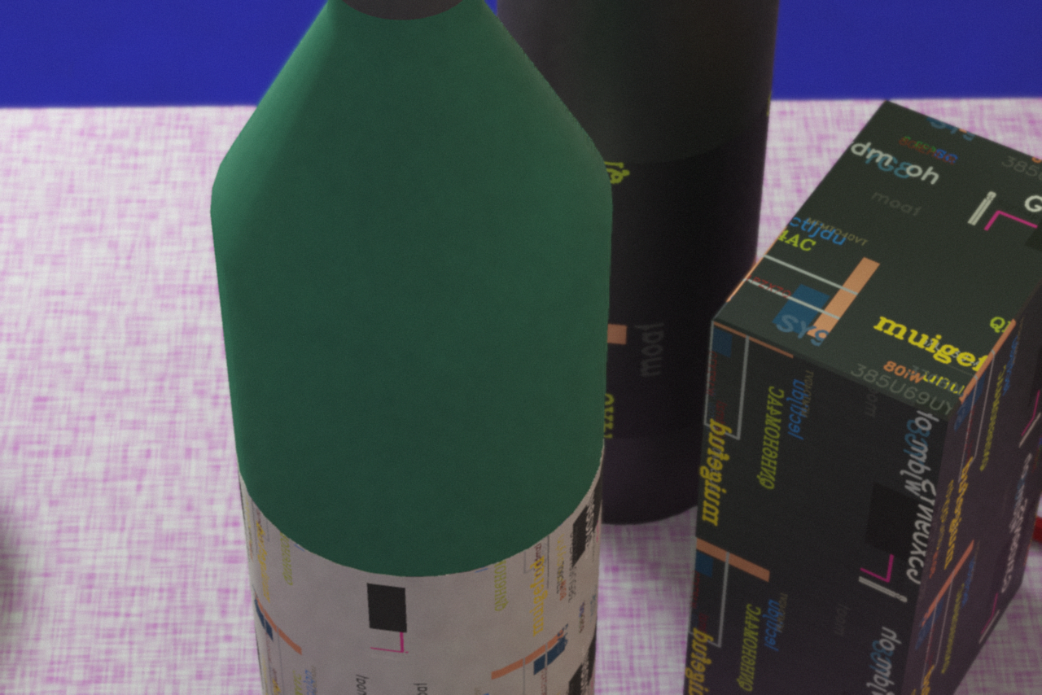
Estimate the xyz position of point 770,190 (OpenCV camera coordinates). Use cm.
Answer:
(8.5, -5.4, 94.3)

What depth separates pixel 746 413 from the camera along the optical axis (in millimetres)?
688

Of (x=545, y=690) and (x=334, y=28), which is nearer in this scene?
(x=334, y=28)

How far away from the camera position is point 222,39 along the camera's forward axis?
1971mm

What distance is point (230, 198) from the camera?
590mm

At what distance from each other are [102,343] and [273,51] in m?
1.090

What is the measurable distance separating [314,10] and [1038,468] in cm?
128.5

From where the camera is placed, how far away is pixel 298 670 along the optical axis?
67.4 centimetres

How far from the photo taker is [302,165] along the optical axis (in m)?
0.568

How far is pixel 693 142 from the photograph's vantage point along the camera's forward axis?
0.730 meters

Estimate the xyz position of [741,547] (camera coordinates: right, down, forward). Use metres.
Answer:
(0.058, 0.053, 0.724)

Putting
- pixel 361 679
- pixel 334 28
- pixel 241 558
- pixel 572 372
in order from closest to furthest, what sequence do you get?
1. pixel 334 28
2. pixel 572 372
3. pixel 361 679
4. pixel 241 558

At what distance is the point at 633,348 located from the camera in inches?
30.84

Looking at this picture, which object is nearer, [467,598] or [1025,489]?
[467,598]

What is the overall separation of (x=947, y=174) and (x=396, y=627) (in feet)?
0.617

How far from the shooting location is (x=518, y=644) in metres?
0.659

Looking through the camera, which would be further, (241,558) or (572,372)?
(241,558)

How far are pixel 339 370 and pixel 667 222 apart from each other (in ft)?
0.616

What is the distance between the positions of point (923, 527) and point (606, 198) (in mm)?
137

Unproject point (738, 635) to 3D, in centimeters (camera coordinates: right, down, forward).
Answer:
(5.9, 7.8, 75.0)

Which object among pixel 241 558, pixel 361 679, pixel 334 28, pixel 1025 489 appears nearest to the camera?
pixel 334 28

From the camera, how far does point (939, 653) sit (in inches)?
29.67

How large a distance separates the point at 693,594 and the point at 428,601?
0.134 m
